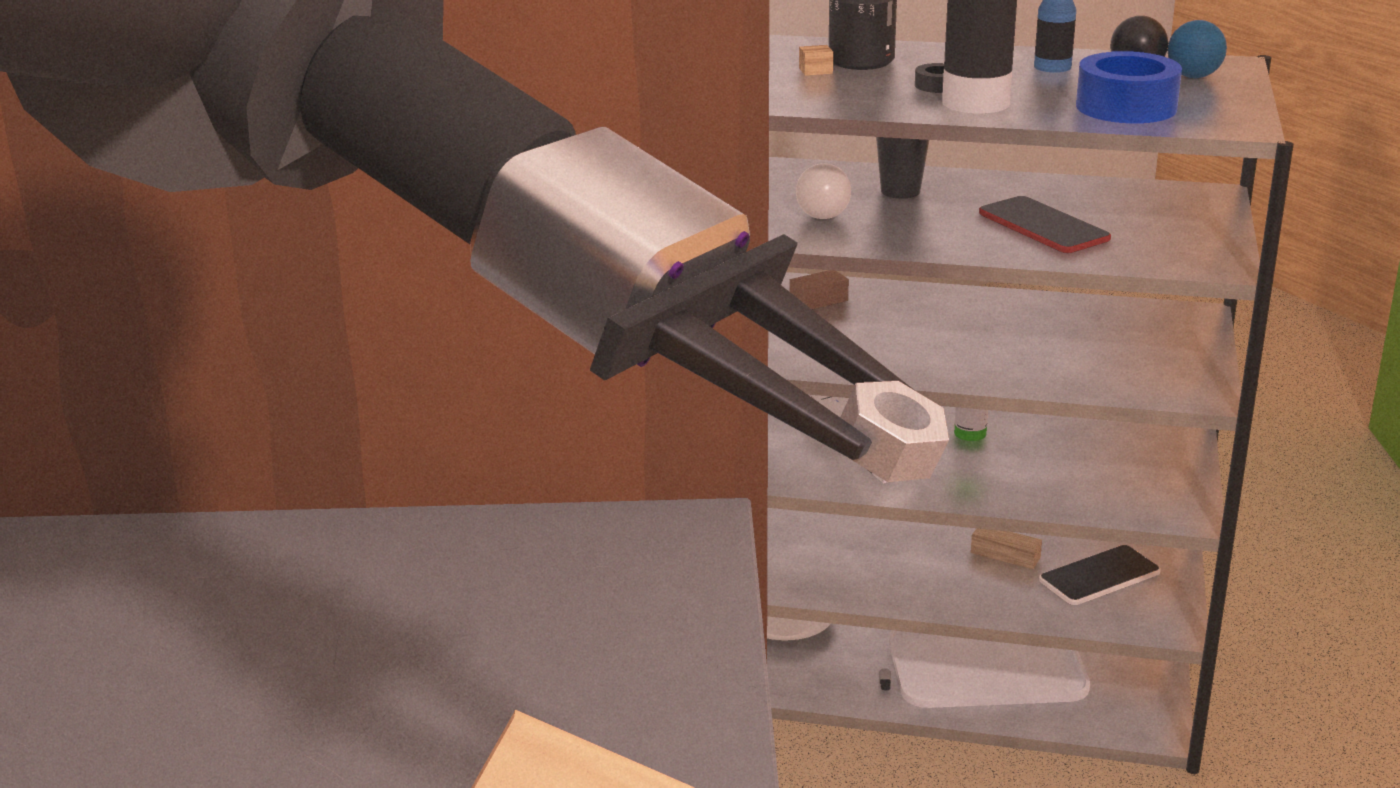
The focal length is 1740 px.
Estimate, in the real 3D scene, the distance from the point at (x=249, y=27) to the nut near (x=897, y=430). Use cm.
22.0 cm
The nut near (x=897, y=430) — depth? Use cm.
45.6 cm
If I'm looking through this camera, how far away is the point at (x=347, y=143)? Use cm.
51.6 cm
Give the depth of the point at (x=159, y=43) relative to the camera. Use cm.
47.7 cm
Hey, which is nearer the camera, the point at (x=249, y=27) or the point at (x=305, y=737)?
the point at (x=249, y=27)
The point at (x=731, y=350): less than 30 cm from camera? True or false?
false
